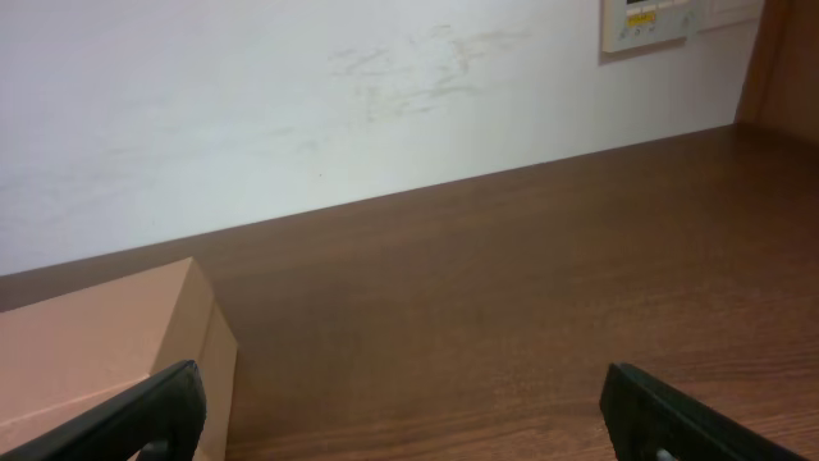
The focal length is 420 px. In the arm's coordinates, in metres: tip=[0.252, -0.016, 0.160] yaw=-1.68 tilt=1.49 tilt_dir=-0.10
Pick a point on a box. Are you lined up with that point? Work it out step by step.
Box: at (95, 338)
Going straight down, the gripper lands: below the image
Gap right in the image ≈ -0.215 m
Gap up in the image ≈ 0.128 m
Image right, in the arm's axes = (cos(yaw), sin(yaw)) = (cos(-1.68), sin(-1.68)) = (-0.109, -0.994)
Image up, in the arm's axes = (-sin(yaw), cos(yaw)) = (0.994, -0.109)
Move = gap right * image right + gap up * image up = -0.215 * (-0.109, -0.994) + 0.128 * (0.994, -0.109) = (0.151, 0.200) m
Target = tip + move = (0.252, -0.016) + (0.151, 0.200) = (0.403, 0.184) m
Length of the move = sqrt(0.151^2 + 0.200^2) = 0.251 m
Lined up (within 0.02 m)? 0.251 >= 0.02, so no
